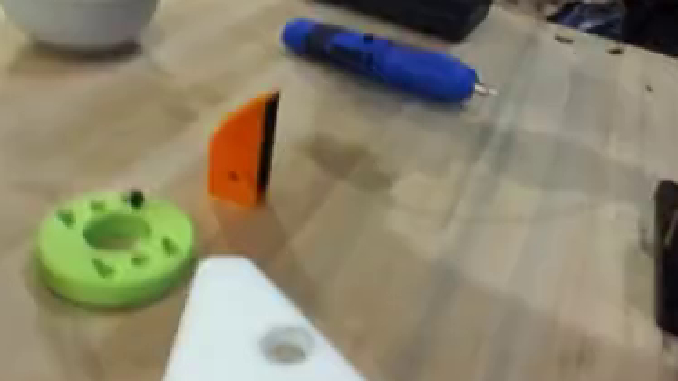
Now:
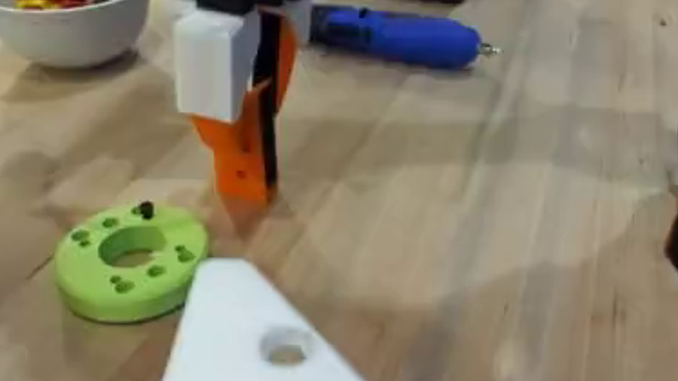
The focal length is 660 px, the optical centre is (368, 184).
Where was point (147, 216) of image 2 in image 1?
[136, 204]
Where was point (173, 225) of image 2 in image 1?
[160, 217]
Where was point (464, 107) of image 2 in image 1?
[456, 143]
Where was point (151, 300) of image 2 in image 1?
[132, 287]
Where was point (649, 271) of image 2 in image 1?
[617, 320]
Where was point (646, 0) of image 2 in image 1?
[635, 64]
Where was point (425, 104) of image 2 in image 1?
[417, 133]
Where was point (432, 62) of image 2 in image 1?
[429, 94]
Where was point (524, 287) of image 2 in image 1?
[498, 322]
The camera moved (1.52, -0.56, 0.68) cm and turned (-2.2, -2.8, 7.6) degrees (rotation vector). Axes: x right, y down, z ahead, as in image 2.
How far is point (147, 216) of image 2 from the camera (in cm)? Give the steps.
Same point in image 1: (136, 204)
Lens distortion: small
Without the rotation = (136, 204) rotated by (2.2, 2.8, -7.6) degrees = (175, 206)
Disparity in x = 175 - 147 = 28 px
Pixels from centre = 175 - 368 = -193 px
Depth = (focal length × move right - pixels from centre × move ahead) / disparity = (660 × 1.52 - (-193) × 0.68) / 28 = (1003.2 - (-131.24)) / 28 = 1134.44 / 28 = 40.5 cm
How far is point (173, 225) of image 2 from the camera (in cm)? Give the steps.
Same point in image 1: (160, 217)
Lens distortion: small
Without the rotation = (160, 217) rotated by (2.2, 2.8, -7.6) degrees = (200, 216)
Disparity in x = 200 - 173 = 27 px
Pixels from centre = 200 - 368 = -168 px
Depth = (focal length × move right - pixels from centre × move ahead) / disparity = (660 × 1.52 - (-168) × 0.68) / 27 = (1003.2 - (-114.24)) / 27 = 1117.44 / 27 = 41.4 cm
